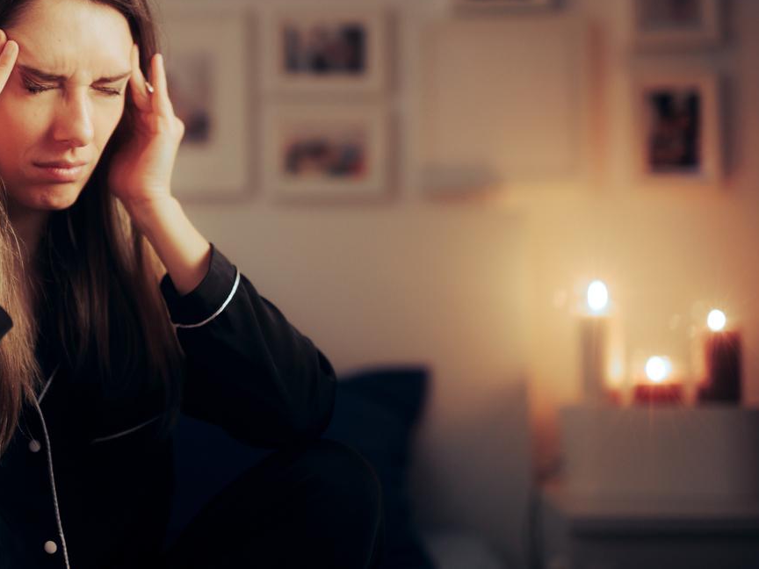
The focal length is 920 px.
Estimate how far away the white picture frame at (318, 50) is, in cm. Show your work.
Edge pixels: (264, 50), (387, 50)
True size ≈ 31.3 cm
Size in the image = 387 - 264 = 123 px
Distance from the camera = focal length × true size / size in the image = 920 × 31.3 / 123 = 234.1 cm
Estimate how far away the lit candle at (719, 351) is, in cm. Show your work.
Edge pixels: (723, 311), (718, 404)
True size ≈ 20.3 cm
Size in the image = √((723 - 718)² + (404 - 311)²) = 93 px
Distance from the camera = focal length × true size / size in the image = 920 × 20.3 / 93 = 200.8 cm
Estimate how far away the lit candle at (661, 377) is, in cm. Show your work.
Edge pixels: (632, 389), (684, 389)
True size ≈ 11.4 cm
Size in the image = 684 - 632 = 52 px
Distance from the camera = focal length × true size / size in the image = 920 × 11.4 / 52 = 201.7 cm
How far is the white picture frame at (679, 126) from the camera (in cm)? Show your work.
Edge pixels: (679, 70), (679, 180)
True size ≈ 27.9 cm
Size in the image = 180 - 70 = 110 px
Distance from the camera = focal length × true size / size in the image = 920 × 27.9 / 110 = 233.3 cm
